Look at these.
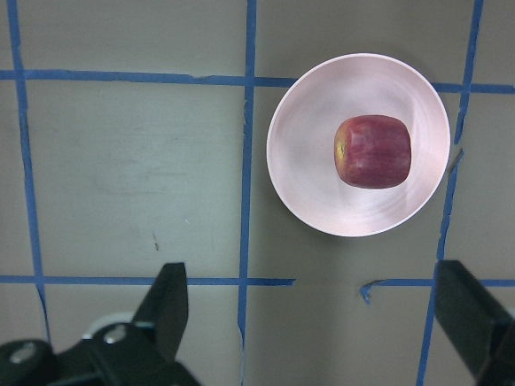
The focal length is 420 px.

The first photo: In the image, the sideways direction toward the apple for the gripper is right.
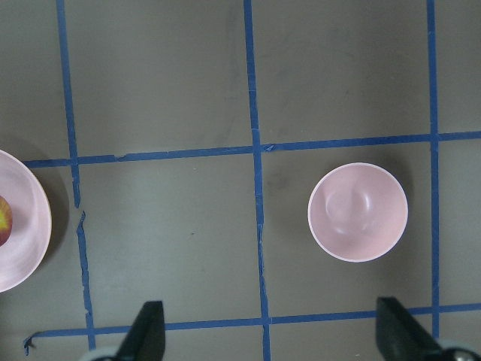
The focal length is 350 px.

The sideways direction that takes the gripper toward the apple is left.
